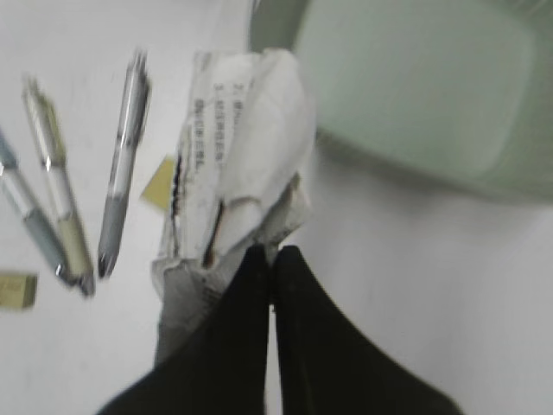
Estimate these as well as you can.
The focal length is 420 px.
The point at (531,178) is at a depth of 27.3 cm.
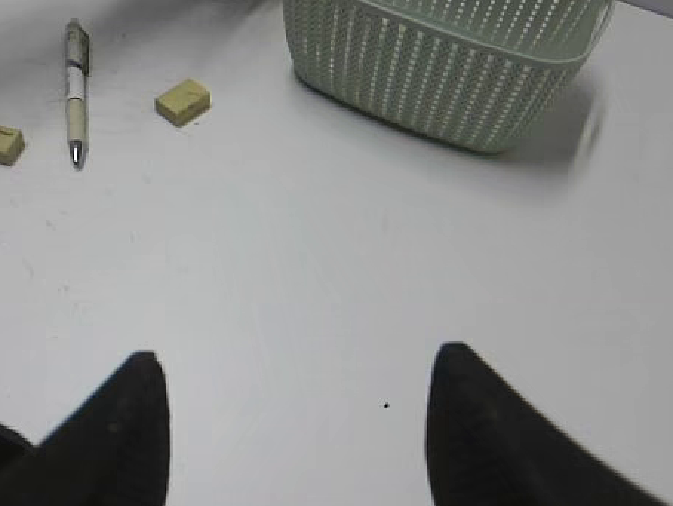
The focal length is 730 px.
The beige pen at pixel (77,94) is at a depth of 46.9 cm.
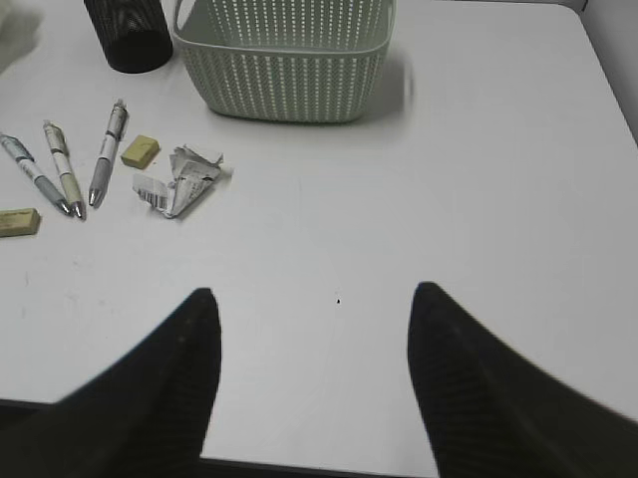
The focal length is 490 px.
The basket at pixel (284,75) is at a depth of 44.7 cm.
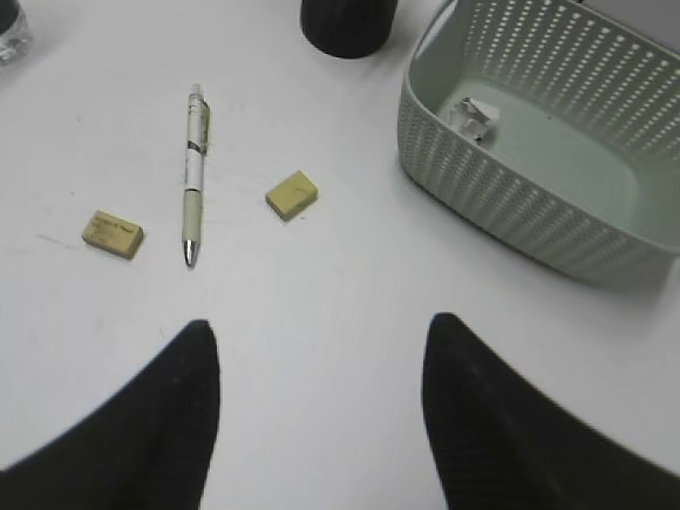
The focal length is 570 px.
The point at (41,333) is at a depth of 35.6 cm.
